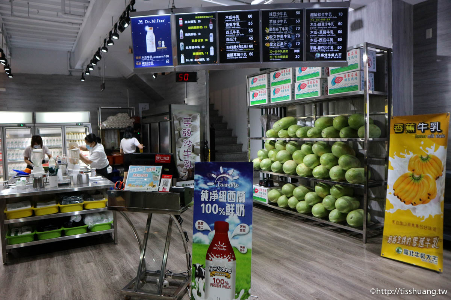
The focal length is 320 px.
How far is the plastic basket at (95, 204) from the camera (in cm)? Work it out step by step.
Edges: (83, 205), (106, 202)
True size ≈ 30.5 cm
Size in pixels = sqrt((106 - 83)^2 + (205 - 202)^2) = 23 px
Depth = focal length * true size / size in pixels = 320 * 30.5 / 23 = 424.3 cm
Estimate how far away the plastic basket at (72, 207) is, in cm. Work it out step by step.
Edges: (59, 208), (83, 206)
True size ≈ 30.5 cm
Size in pixels = sqrt((83 - 59)^2 + (208 - 206)^2) = 24 px
Depth = focal length * true size / size in pixels = 320 * 30.5 / 24 = 406.7 cm
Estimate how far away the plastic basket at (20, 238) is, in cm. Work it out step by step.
Edges: (6, 240), (34, 236)
True size ≈ 33.1 cm
Size in pixels = sqrt((34 - 6)^2 + (240 - 236)^2) = 28 px
Depth = focal length * true size / size in pixels = 320 * 33.1 / 28 = 378.3 cm
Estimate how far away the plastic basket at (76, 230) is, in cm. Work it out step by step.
Edges: (63, 232), (87, 229)
True size ≈ 30.4 cm
Size in pixels = sqrt((87 - 63)^2 + (232 - 229)^2) = 24 px
Depth = focal length * true size / size in pixels = 320 * 30.4 / 24 = 405.3 cm
